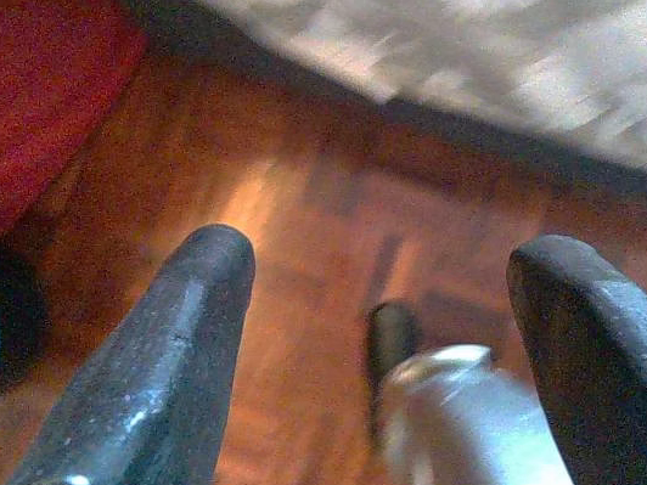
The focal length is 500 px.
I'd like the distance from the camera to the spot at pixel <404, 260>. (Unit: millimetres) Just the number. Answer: 671
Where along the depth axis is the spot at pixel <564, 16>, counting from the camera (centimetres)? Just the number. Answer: 31.3
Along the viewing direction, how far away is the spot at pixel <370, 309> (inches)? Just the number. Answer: 26.3
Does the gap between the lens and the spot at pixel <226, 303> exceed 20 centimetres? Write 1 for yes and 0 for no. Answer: 0
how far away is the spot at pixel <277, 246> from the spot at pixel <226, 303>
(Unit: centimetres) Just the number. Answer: 60.6
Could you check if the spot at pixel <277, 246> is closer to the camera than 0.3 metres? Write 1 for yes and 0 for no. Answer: 0
